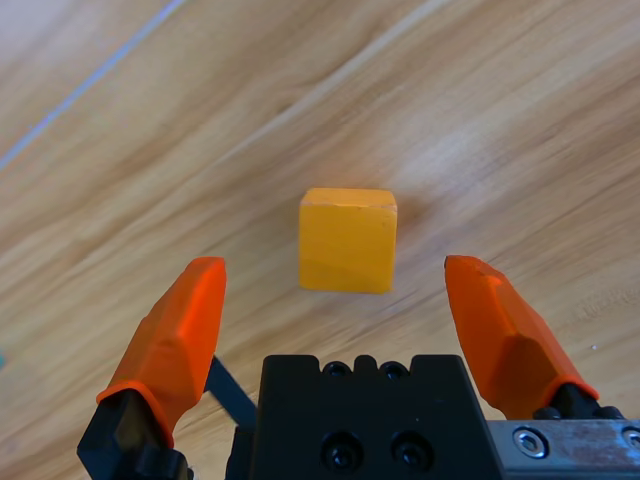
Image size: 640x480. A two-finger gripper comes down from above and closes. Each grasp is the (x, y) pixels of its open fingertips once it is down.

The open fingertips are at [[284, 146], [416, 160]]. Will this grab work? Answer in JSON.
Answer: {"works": false, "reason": "slips"}

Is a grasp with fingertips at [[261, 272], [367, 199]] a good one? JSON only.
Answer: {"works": false, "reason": "finger_hits_object"}

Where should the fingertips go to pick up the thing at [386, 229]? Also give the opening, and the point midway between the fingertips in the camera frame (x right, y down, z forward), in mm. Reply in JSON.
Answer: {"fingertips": [[285, 228], [411, 232]], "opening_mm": 62, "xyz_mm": [14, -9, 193]}

